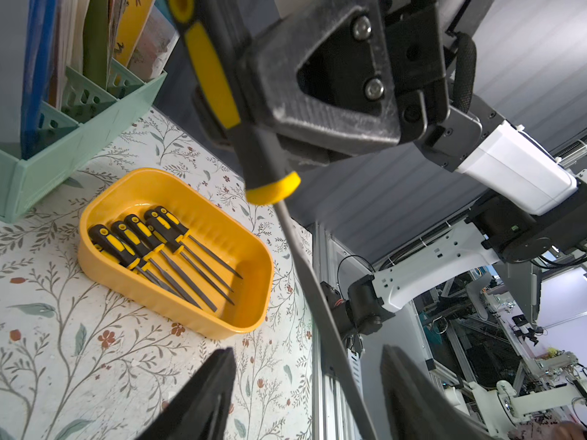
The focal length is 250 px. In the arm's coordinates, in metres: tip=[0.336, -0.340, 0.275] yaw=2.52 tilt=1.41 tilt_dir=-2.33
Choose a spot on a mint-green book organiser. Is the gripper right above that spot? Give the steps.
Mint-green book organiser: pixel (12, 176)
Where the gripper would land: below the picture
Gap right in the picture ≈ -0.189 m
Gap up in the picture ≈ 0.155 m
Picture right, in the arm's axes = (cos(yaw), sin(yaw)) = (cos(2.52), sin(2.52)) = (-0.813, 0.582)
Picture up, in the arm's axes = (-sin(yaw), cos(yaw)) = (-0.582, -0.813)
Move = gap right × picture right + gap up × picture up = -0.189 × (-0.813, 0.582) + 0.155 × (-0.582, -0.813) = (0.063, -0.236) m
Target = tip + move = (0.336, -0.340) + (0.063, -0.236) = (0.399, -0.576) m
Length of the move = √(0.063² + (-0.236)²) = 0.244 m
Lined up (within 0.02 m)? 0.244 ≥ 0.02, so no
